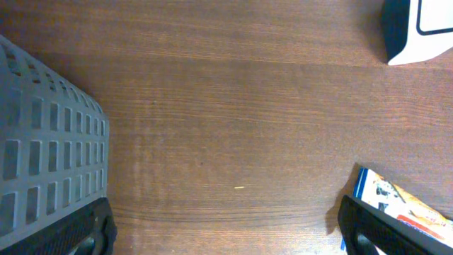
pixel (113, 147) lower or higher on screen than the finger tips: higher
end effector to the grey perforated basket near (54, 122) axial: 11 cm
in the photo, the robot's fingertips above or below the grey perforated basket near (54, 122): below
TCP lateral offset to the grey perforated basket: 15 cm left
